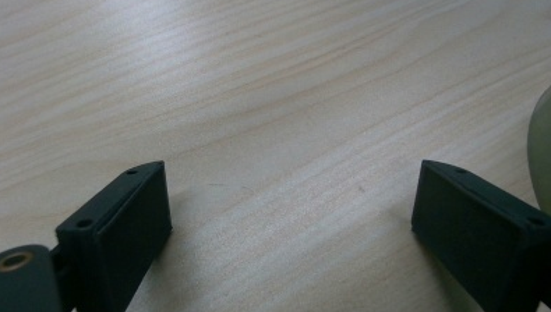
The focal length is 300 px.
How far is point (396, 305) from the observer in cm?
9.1

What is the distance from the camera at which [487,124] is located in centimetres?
12.5

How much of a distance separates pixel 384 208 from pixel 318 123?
41mm

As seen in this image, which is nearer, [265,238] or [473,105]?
[265,238]

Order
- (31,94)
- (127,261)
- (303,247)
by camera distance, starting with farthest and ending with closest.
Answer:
(31,94) > (303,247) > (127,261)

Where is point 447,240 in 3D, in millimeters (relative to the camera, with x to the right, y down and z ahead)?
(44, 22, 77)

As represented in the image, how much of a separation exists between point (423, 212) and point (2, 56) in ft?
0.603

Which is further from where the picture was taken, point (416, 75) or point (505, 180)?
point (416, 75)

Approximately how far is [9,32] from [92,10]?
0.128 ft

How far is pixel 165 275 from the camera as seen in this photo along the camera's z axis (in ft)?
0.304

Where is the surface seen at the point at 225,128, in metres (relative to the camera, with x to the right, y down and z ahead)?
(-0.020, -0.011, 0.120)

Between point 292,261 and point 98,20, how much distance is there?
14.8cm

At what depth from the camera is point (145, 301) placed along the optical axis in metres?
0.089

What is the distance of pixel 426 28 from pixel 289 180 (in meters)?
0.110

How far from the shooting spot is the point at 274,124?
0.398 ft

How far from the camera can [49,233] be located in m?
0.098

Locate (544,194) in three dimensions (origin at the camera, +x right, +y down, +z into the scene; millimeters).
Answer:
(94, 13, 107)

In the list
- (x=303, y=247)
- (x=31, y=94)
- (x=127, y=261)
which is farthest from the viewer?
(x=31, y=94)

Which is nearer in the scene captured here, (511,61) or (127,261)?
(127,261)

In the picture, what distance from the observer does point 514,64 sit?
0.465 ft

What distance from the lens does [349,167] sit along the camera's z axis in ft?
0.370

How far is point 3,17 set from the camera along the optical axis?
5.79 inches

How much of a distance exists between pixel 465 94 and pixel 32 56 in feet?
0.636
